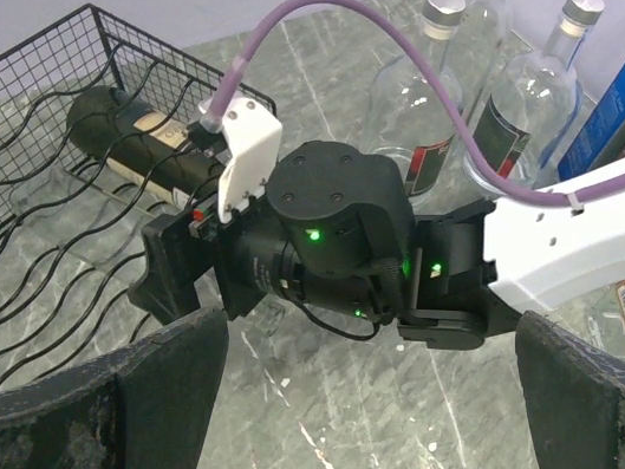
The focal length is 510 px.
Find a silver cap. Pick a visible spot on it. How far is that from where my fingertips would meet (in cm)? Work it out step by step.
Where the fingertips would meet: at (369, 315), depth ~ 14.9 cm
Silver cap: at (446, 2), depth ~ 40.1 cm
Forward = object depth - fingertip depth = 40.1 - 14.9 = 25.2 cm
Right of the fingertips ~ 5.0 cm
Down from the fingertips ~ -21.7 cm
Straight-line distance = sqrt(forward**2 + right**2 + down**2) = sqrt(25.2**2 + 5.0**2 + (-21.7)**2) = 33.6 cm
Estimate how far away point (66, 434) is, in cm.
7.3
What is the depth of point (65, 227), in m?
0.494
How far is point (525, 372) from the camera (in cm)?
13.8
